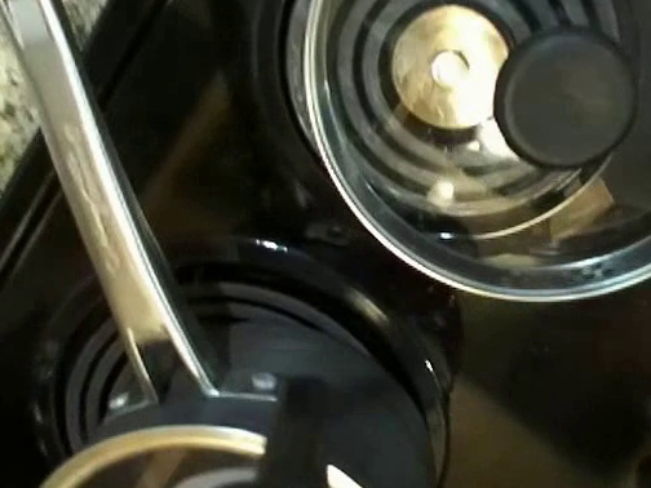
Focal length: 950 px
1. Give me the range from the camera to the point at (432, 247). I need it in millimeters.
about 439 millimeters
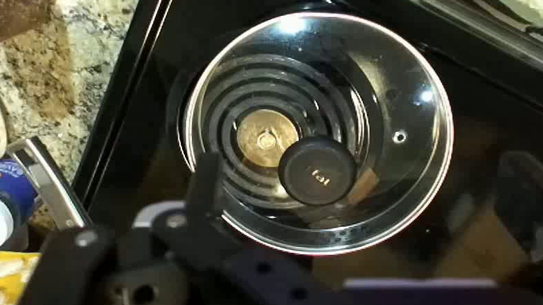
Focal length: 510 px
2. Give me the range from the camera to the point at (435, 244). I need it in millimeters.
about 467 millimeters
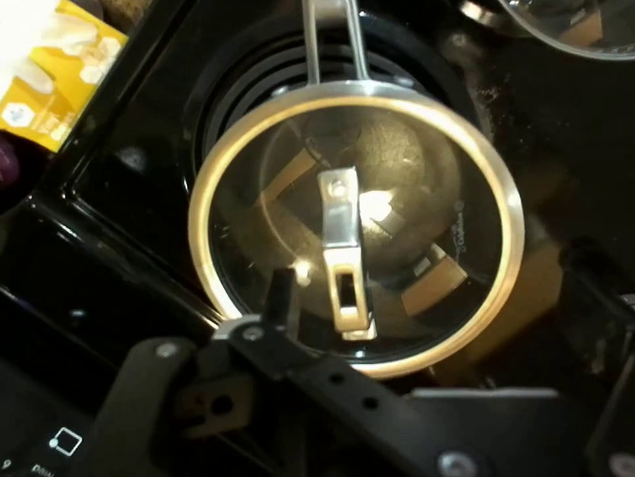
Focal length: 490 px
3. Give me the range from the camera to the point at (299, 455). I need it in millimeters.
about 99 millimeters
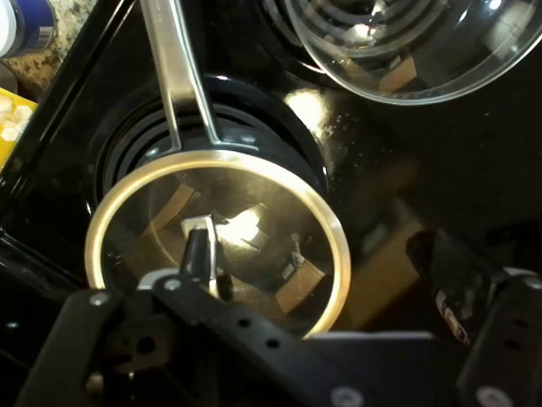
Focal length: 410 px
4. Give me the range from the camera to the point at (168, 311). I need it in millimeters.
about 106 millimeters
